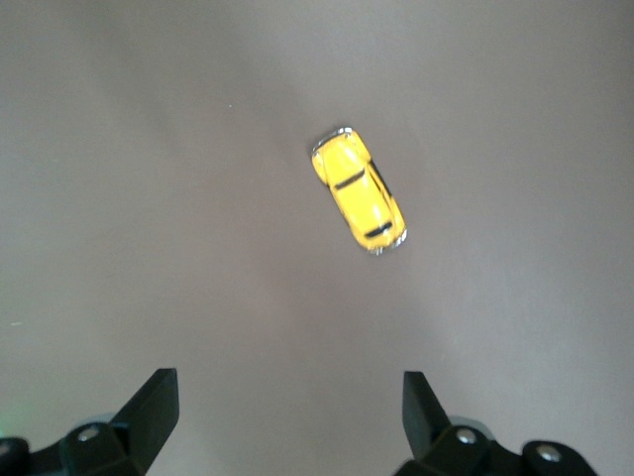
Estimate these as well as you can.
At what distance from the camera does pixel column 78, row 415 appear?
460 millimetres
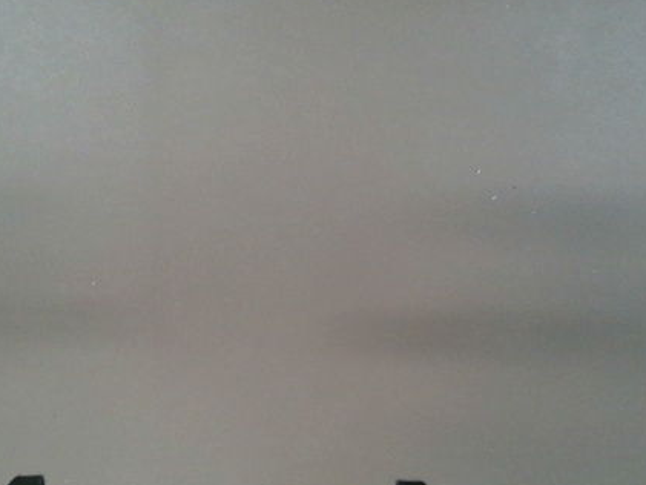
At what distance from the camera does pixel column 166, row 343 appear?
476 millimetres
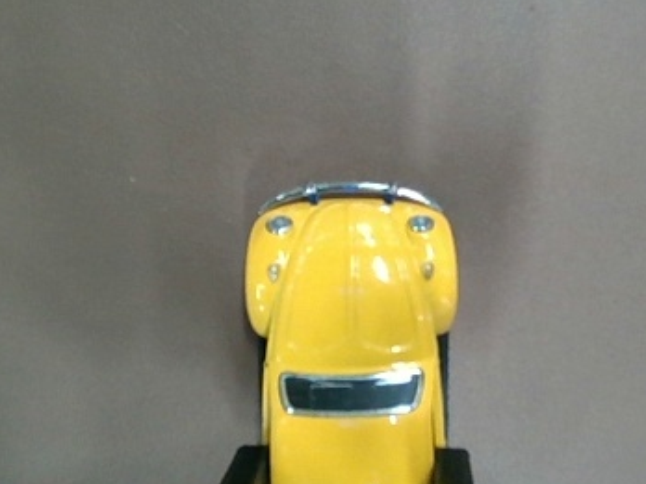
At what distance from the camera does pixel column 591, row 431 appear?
183 millimetres
